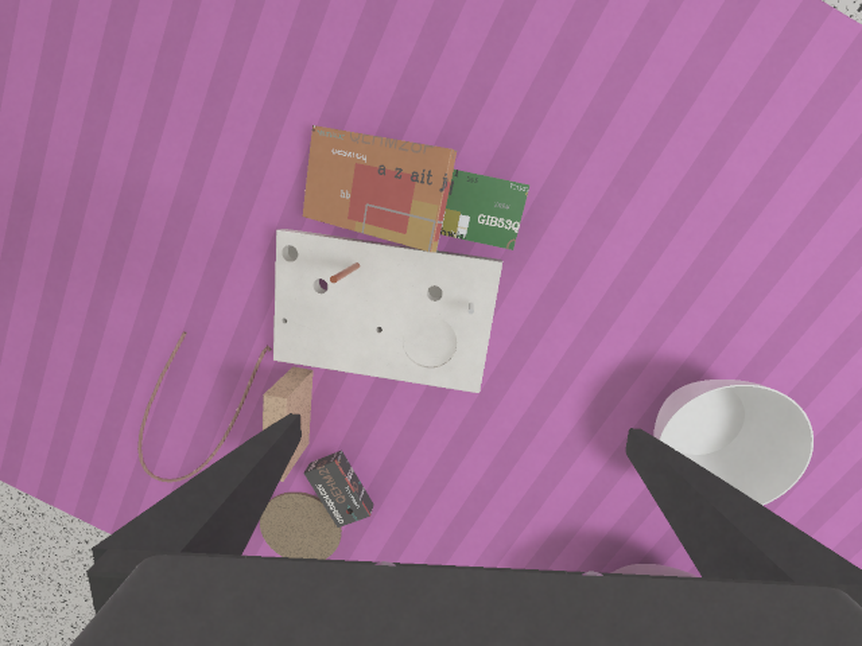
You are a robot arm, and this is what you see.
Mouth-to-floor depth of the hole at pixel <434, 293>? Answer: 1.4 cm
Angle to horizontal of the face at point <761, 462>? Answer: 68 deg
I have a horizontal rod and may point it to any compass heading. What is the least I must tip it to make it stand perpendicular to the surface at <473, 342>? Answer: 90 deg
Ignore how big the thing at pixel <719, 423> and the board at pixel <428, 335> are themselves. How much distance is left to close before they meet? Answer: 14.5 cm
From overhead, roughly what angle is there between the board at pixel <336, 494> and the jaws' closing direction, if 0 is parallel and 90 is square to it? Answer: 62 deg
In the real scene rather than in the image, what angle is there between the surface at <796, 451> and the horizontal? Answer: 77 deg
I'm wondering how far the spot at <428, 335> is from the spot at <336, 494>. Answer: 18.9 cm
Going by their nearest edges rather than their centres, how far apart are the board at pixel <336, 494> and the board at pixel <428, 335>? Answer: 9.1 cm
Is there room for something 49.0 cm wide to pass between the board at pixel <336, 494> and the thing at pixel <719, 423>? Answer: Nope
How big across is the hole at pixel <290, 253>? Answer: 1.4 cm
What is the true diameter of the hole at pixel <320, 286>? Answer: 1.3 cm
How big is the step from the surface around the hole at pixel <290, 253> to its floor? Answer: 1.3 cm
